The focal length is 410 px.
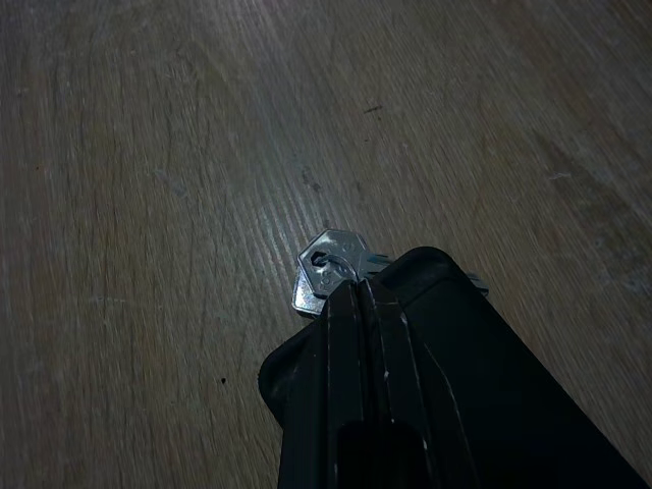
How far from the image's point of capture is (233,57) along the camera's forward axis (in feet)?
0.533

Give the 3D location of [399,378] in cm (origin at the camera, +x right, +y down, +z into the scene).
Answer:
(1.2, 2.2, 6.9)

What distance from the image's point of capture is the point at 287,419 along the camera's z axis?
0.069 meters

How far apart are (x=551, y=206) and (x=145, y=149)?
0.144 meters

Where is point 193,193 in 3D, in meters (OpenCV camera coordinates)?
(-0.048, -0.020, 0.148)

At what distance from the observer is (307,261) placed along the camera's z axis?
13.3 centimetres

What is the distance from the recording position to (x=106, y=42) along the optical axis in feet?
0.569

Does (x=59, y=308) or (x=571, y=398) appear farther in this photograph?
(x=59, y=308)

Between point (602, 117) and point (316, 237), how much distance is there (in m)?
0.103

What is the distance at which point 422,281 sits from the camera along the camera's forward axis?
0.118 meters

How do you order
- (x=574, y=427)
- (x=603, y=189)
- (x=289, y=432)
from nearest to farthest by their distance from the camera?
(x=289, y=432), (x=574, y=427), (x=603, y=189)

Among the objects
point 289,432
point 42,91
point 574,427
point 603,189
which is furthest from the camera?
point 42,91

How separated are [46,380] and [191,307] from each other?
0.052 m

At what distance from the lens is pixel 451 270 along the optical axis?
11.8 centimetres

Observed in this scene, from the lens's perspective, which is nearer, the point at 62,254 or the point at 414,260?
the point at 414,260

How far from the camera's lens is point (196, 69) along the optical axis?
0.163 metres

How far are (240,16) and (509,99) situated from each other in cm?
11.1

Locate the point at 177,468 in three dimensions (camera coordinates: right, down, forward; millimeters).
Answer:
(-44, 65, 120)

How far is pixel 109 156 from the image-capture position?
0.512 ft

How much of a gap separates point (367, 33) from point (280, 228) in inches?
3.35

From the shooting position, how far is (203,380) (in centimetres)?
12.8

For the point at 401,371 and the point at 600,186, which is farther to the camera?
the point at 600,186

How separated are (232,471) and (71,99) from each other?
15.4 centimetres
